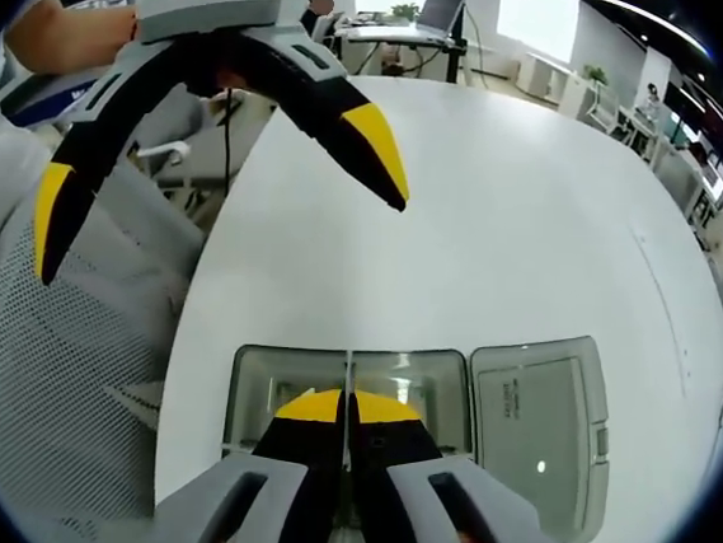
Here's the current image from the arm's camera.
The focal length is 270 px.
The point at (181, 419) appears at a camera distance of 133 millimeters.
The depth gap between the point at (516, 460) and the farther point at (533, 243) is 120 millimeters.
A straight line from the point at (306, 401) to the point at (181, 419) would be 122 millimeters long.
